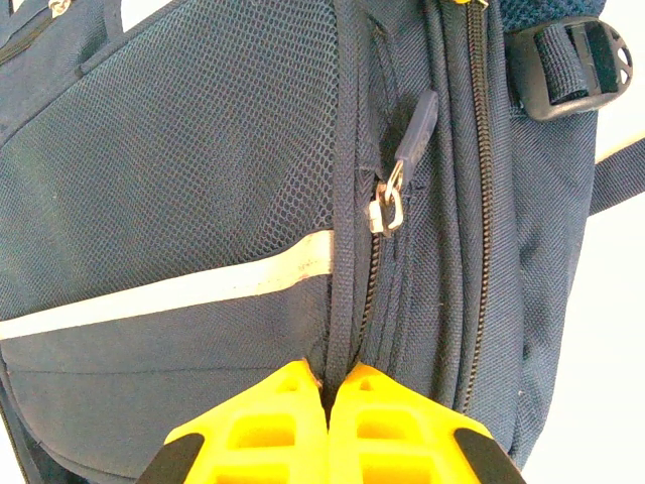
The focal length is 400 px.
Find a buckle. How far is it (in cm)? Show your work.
Location: (606, 68)
Opposite edges: (559, 20), (581, 111)
Span in pixels = sqrt((581 - 559)**2 + (111 - 20)**2) = 94 px
Real span ~ 3.1 cm
Depth = focal length * real span / span in pixels = 400 * 3.1 / 94 = 13.2 cm
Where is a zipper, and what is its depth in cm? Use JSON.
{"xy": [476, 17], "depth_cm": 11.6}
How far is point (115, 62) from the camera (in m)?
0.143
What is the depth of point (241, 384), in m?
0.132
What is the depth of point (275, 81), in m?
0.116
